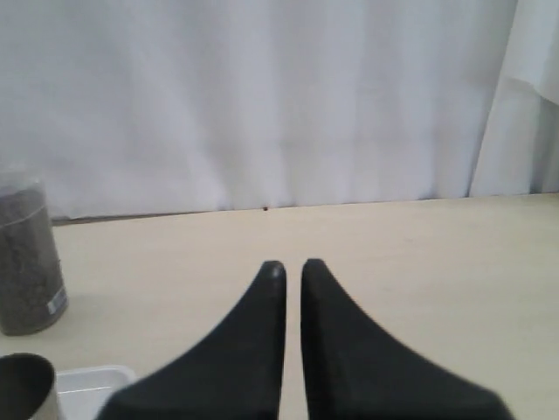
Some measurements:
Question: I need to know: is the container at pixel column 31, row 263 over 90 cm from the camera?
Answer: nope

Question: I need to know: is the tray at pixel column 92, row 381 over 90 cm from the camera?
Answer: nope

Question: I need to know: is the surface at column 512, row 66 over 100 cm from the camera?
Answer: nope

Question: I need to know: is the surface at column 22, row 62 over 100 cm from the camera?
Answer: nope

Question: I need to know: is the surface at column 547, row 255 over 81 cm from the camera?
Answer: nope

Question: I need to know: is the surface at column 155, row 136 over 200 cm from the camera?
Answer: nope

